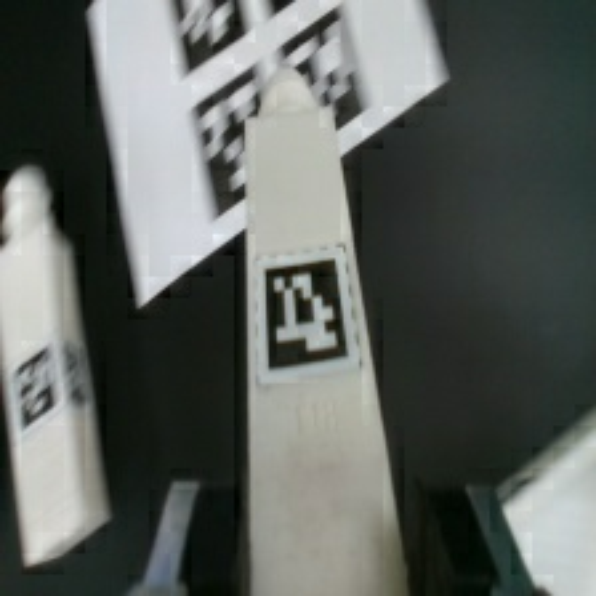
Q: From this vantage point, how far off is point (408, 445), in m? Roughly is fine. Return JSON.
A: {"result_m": 0.25}
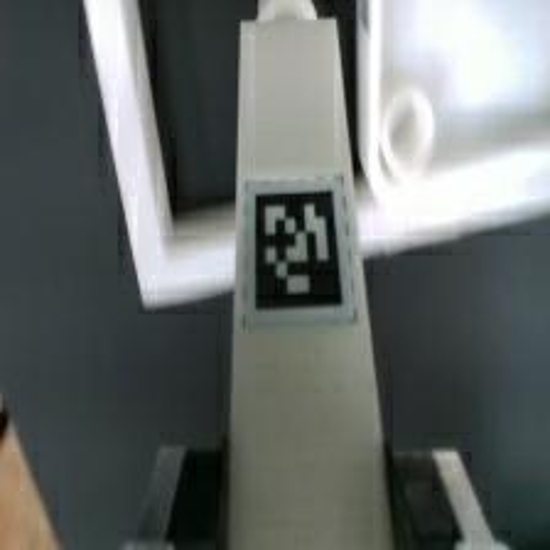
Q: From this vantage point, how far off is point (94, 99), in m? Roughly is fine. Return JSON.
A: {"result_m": 0.26}
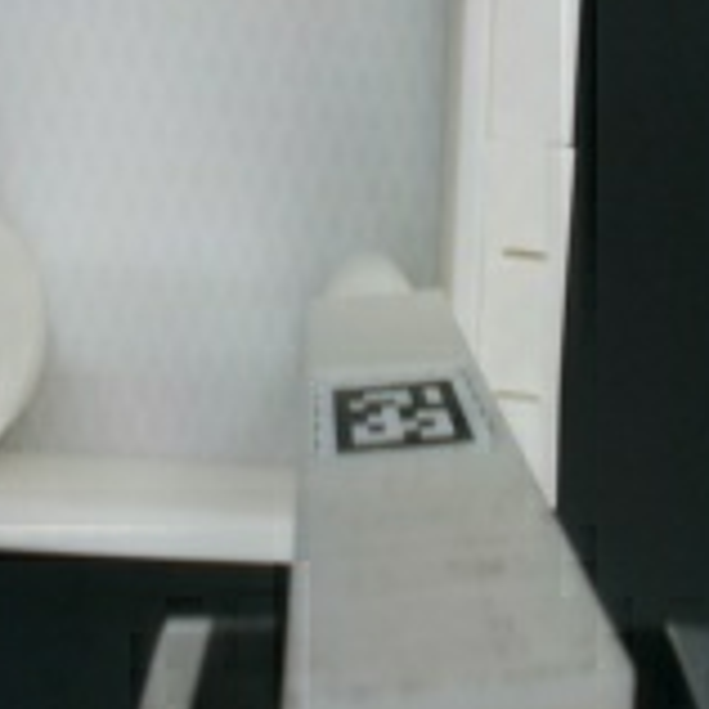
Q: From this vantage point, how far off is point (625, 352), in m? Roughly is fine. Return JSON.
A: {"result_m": 0.20}
